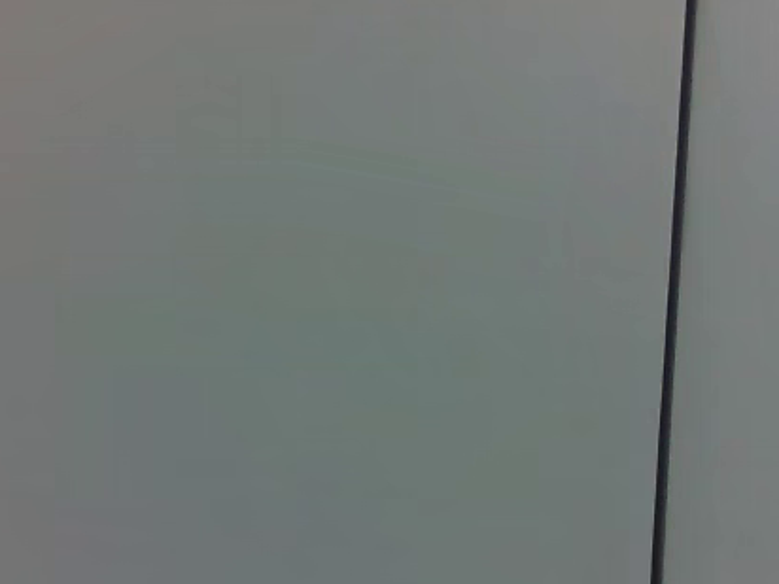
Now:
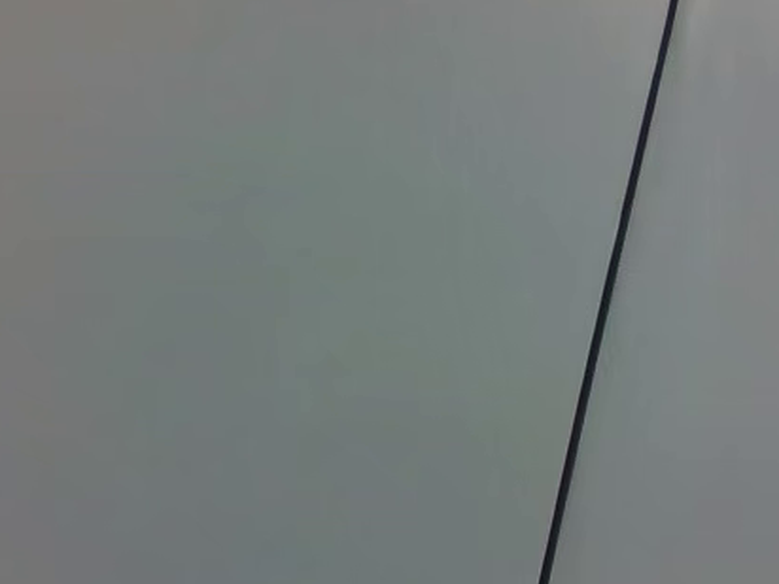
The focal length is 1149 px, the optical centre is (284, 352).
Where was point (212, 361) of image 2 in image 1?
[263, 157]
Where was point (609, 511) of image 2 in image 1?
[730, 233]
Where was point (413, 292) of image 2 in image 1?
[469, 31]
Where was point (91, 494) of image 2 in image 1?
[166, 324]
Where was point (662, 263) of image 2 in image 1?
out of view
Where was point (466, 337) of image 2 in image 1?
[538, 71]
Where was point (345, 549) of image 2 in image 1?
[447, 331]
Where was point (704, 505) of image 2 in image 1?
out of view
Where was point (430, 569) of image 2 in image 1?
[543, 335]
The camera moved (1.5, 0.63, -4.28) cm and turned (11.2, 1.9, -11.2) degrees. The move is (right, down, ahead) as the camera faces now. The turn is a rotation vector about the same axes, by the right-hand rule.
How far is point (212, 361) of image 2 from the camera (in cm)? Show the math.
Match in image 1: (263, 157)
Lens distortion: small
Corrected for the turn = (263, 157) rotated by (-11.2, -1.9, 11.2) degrees = (242, 378)
Disparity in x = 242 - 212 = 30 px
Pixels from centre = 242 - 284 = -42 px
Depth = (focal length × move right - pixels from centre × move ahead) / disparity = (1149 × 1.5 - (-42) × (-4.28)) / 30 = (1723.5 - 179.76) / 30 = 1543.74 / 30 = 51.5 cm
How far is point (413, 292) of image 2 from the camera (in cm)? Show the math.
Match in image 1: (469, 31)
Lens distortion: small
Corrected for the turn = (469, 31) rotated by (-11.2, -1.9, 11.2) degrees = (460, 299)
Disparity in x = 460 - 413 = 47 px
Pixels from centre = 460 - 284 = 176 px
Depth = (focal length × move right - pixels from centre × move ahead) / disparity = (1149 × 1.5 - 176 × (-4.28)) / 47 = (1723.5 - (-753.28)) / 47 = 2476.78 / 47 = 52.7 cm
